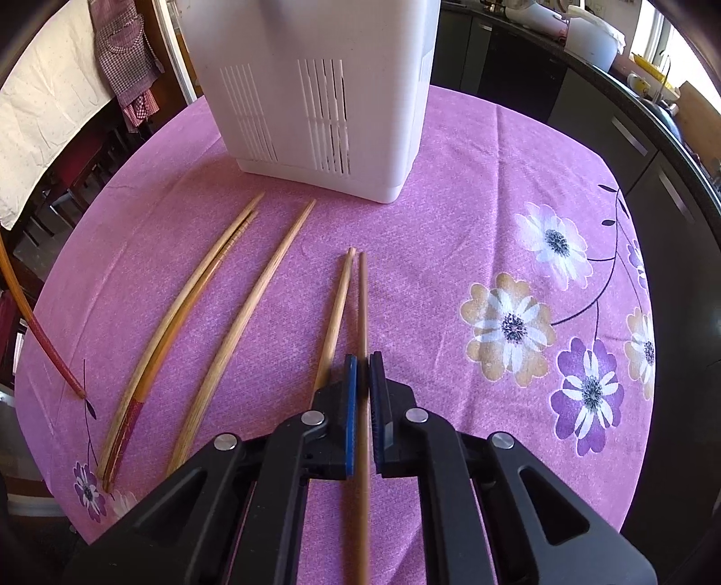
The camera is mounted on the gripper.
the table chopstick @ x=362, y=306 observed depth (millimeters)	140
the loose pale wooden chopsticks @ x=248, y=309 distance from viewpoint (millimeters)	140
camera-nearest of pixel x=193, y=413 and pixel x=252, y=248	pixel x=193, y=413
